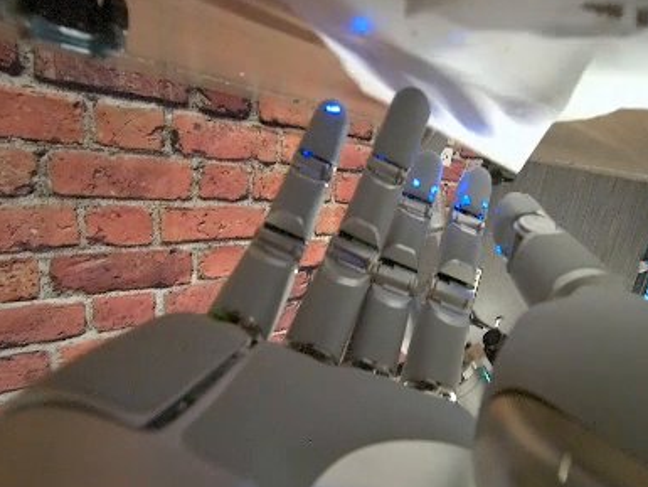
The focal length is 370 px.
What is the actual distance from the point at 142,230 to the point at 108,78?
20.7 centimetres

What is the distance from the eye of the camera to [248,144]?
2.473ft

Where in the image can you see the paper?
(531, 48)

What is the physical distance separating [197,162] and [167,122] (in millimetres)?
70

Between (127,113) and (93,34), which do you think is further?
(127,113)

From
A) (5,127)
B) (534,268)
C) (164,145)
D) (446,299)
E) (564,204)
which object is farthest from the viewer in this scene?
(564,204)

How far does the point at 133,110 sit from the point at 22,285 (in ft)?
0.924

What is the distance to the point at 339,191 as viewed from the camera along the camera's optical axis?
0.896 m

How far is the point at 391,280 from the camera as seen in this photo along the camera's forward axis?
0.385 ft

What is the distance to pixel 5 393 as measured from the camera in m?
0.655

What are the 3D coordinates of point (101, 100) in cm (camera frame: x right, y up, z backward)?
(-30.4, 18.4, -63.1)

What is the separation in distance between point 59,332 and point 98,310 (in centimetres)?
5.6

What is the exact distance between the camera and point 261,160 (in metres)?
0.777

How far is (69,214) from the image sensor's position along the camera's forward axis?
64.2 cm

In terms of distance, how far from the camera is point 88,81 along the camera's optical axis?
61.7 cm

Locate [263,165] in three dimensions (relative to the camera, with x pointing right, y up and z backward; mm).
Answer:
(-107, 136, -780)

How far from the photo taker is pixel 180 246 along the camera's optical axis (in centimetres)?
73.4
